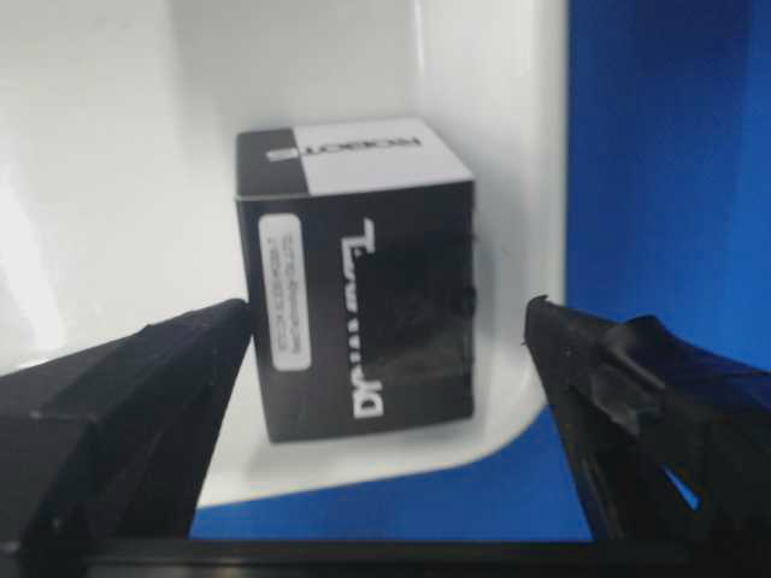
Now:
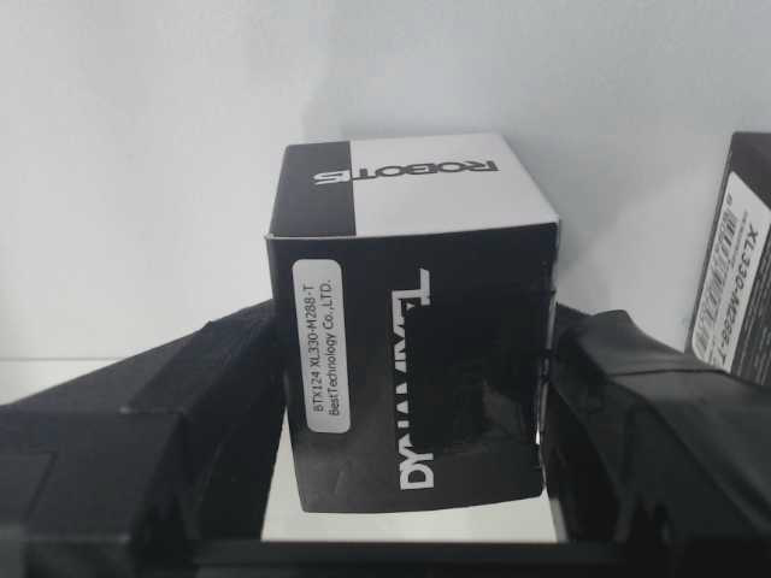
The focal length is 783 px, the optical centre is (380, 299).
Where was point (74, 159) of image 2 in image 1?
out of view
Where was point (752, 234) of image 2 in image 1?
out of view
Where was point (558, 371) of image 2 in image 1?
on the gripper
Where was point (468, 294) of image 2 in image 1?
moved
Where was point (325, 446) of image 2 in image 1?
moved
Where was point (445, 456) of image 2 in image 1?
moved
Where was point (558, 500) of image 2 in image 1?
on the gripper
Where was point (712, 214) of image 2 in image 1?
out of view
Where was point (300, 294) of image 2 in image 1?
moved
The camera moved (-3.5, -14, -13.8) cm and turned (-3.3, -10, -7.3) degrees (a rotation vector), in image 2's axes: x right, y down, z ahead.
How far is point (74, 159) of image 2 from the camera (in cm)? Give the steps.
Same point in image 1: out of view, so can't triangulate
Estimated depth: about 18.6 cm
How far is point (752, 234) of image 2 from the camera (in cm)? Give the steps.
Same point in image 1: out of view, so can't triangulate
Estimated depth: about 16.4 cm
